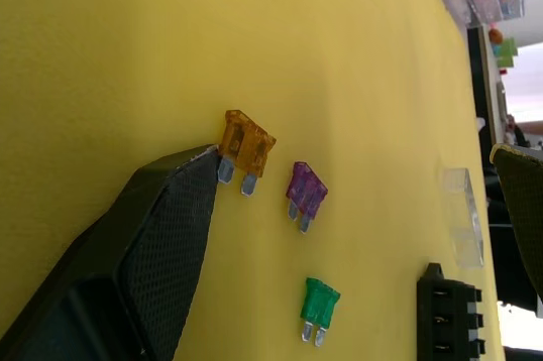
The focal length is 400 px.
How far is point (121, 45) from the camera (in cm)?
8.1
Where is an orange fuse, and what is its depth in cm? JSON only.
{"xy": [245, 146], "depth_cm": 10.9}
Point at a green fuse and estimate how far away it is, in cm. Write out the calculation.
Position in the image: (320, 302)
Edge pixels: (304, 341), (324, 283)
Apparent size = sqrt((324 - 304)^2 + (341 - 283)^2) = 61 px
True size ≈ 1.9 cm
Distance = focal length * true size / apparent size = 400 * 1.9 / 61 = 12.5 cm
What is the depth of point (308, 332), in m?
0.126
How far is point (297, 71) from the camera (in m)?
0.143
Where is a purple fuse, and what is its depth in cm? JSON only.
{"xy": [305, 190], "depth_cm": 13.3}
